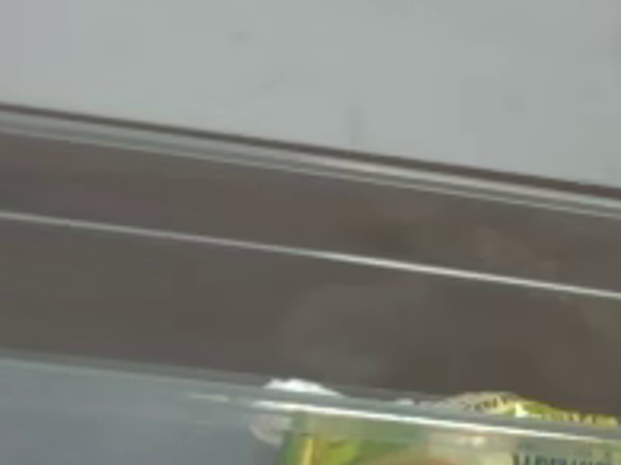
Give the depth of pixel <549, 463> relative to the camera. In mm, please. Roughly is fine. 228 mm
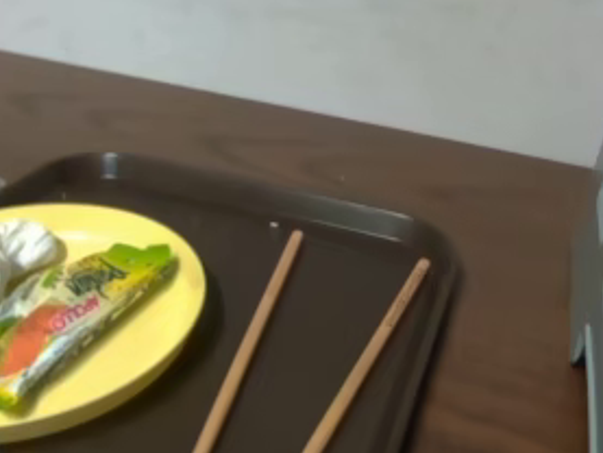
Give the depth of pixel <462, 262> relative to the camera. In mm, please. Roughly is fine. 448 mm
